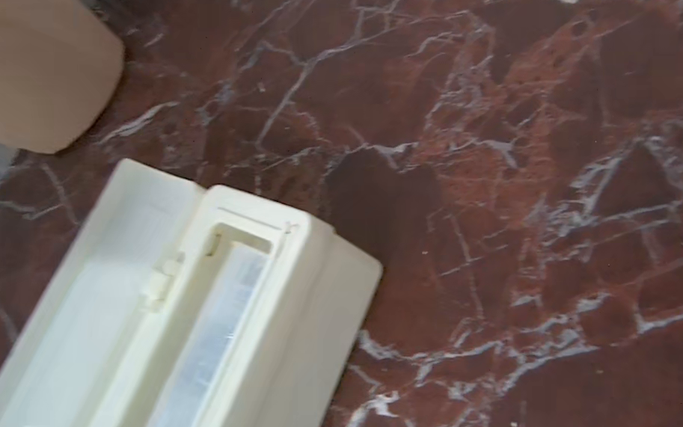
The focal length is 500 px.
> What is the depth value of the surface at (639, 151)?
25 centimeters.
> The surface at (467, 367): more than 65 centimeters from the lens or not?
No.
> Which is closer to the camera if you compare the surface at (111, 100) and the surface at (354, 104)?
The surface at (354, 104).
> What's the 3D distance the surface at (467, 367) to the surface at (639, 151)?
15 centimeters.
> Depth check: which is nearer the camera, the surface at (202, 199) or the surface at (307, 239)?
The surface at (307, 239).
> Tell me the distance between the camera and the surface at (682, 110).
24 centimeters.
